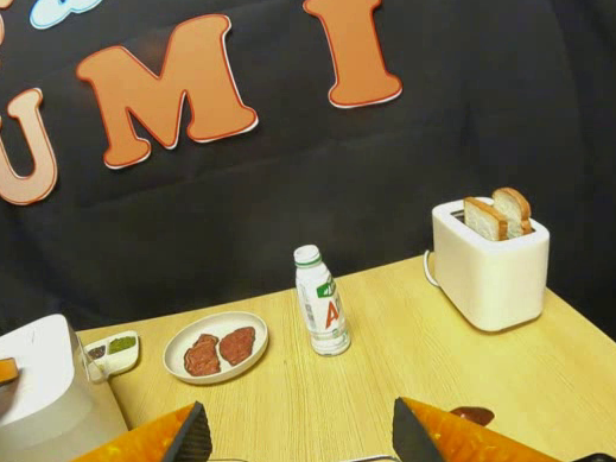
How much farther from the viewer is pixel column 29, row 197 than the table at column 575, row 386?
18.2 in
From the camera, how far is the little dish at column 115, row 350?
27.9 in
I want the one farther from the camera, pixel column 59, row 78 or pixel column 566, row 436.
pixel column 59, row 78
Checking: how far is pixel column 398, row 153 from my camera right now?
32.9 in
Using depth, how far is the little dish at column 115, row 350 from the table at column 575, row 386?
32.5 in
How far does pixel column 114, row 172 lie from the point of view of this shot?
31.4 in
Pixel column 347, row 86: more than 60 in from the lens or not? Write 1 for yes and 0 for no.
0
